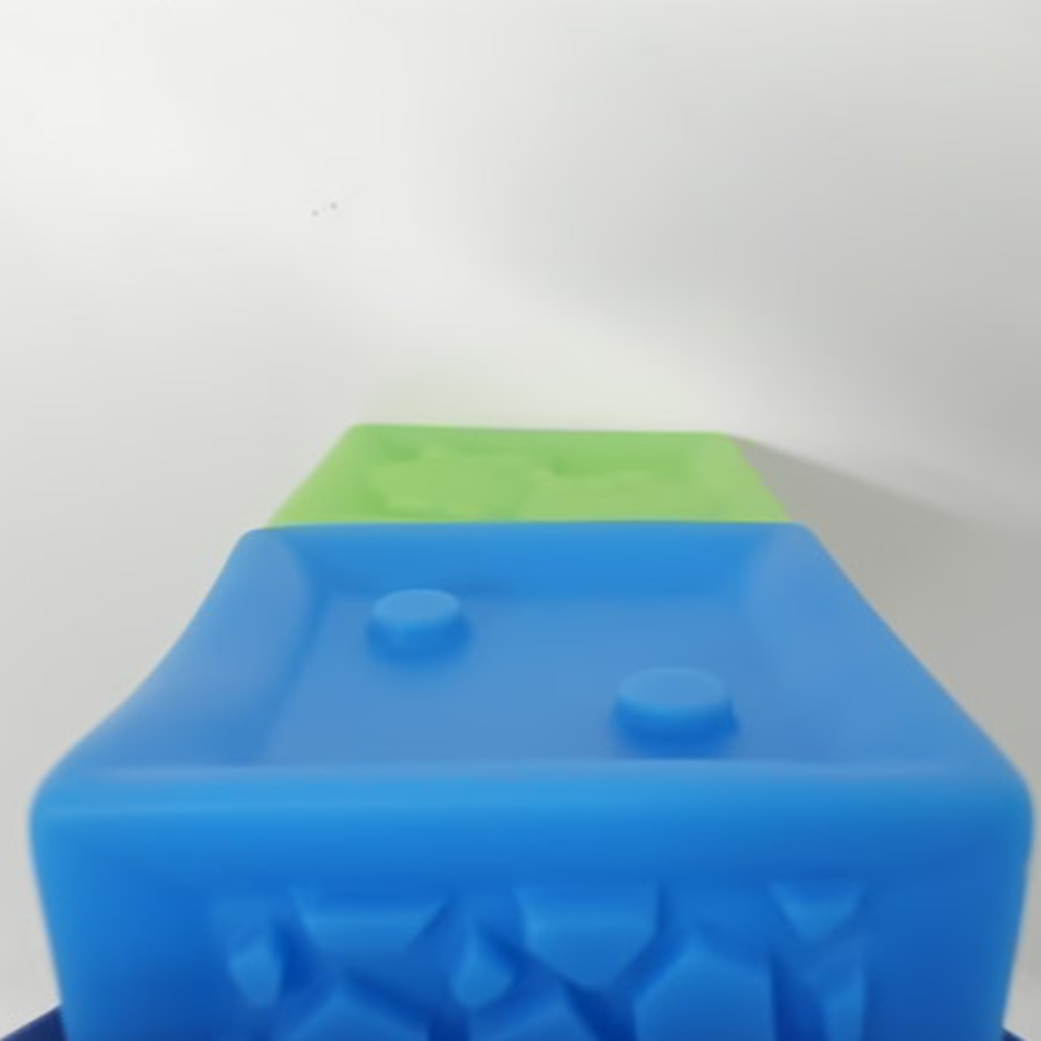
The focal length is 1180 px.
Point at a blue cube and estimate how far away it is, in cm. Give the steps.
Pixel: (474, 818)
Endpoints: (36, 821), (1028, 821)
Size in the image = 1028 - 36 = 992 px
True size ≈ 5.6 cm
Depth = focal length * true size / size in the image = 1180 * 5.6 / 992 = 6.7 cm
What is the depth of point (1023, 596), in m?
0.17
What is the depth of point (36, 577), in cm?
16.8
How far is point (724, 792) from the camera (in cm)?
6.7
